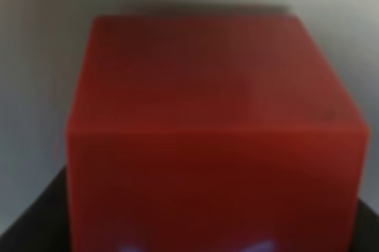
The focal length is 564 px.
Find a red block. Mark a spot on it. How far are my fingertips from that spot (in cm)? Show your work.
Where the fingertips would meet: pixel (198, 180), depth ≈ 12.4 cm
Red block: pixel (214, 133), depth ≈ 7.7 cm
Forward = object depth − fingertip depth = 7.7 − 12.4 = -4.7 cm
Right of the fingertips ≈ 0.1 cm
Down from the fingertips ≈ -1.8 cm
Distance = √(forward² + right² + down²) = √((-4.7)² + 0.1² + (-1.8)²) = 5.0 cm
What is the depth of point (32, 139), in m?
0.12
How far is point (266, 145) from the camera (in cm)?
7.8
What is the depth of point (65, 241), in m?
0.09
